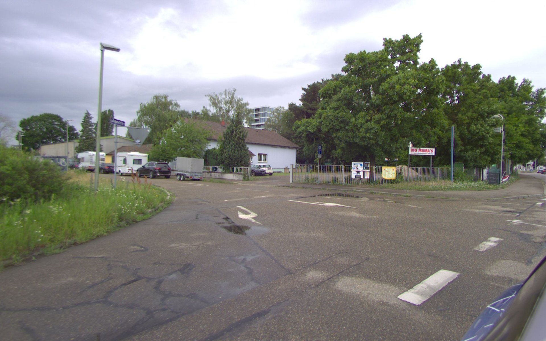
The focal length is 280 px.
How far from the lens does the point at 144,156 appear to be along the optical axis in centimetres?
3276

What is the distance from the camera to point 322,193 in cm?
1488

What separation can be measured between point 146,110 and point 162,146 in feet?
130

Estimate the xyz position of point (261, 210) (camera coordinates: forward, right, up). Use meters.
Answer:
(9.52, -0.26, -1.41)

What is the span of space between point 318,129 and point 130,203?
14609 millimetres

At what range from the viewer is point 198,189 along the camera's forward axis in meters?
16.9

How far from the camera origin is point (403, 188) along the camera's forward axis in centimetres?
1642

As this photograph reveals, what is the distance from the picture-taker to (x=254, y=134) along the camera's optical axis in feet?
155

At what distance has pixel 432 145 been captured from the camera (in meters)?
21.1

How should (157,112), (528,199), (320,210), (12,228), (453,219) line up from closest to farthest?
(12,228), (453,219), (320,210), (528,199), (157,112)

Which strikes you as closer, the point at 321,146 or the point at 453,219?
the point at 453,219

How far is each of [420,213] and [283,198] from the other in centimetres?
547

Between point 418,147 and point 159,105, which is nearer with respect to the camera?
point 418,147

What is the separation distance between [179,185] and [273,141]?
29.1 meters

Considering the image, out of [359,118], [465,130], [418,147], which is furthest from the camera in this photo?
[465,130]

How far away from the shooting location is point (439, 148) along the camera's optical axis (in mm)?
22398

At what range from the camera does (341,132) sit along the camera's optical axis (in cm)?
1762

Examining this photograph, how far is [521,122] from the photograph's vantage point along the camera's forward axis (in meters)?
27.4

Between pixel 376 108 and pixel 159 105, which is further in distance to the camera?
pixel 159 105

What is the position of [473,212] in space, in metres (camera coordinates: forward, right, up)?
(9.23, 6.68, -1.44)

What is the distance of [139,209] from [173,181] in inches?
649

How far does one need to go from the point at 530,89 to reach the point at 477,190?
34763 millimetres

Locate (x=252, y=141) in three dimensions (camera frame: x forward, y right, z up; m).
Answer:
(42.29, -2.60, 3.75)
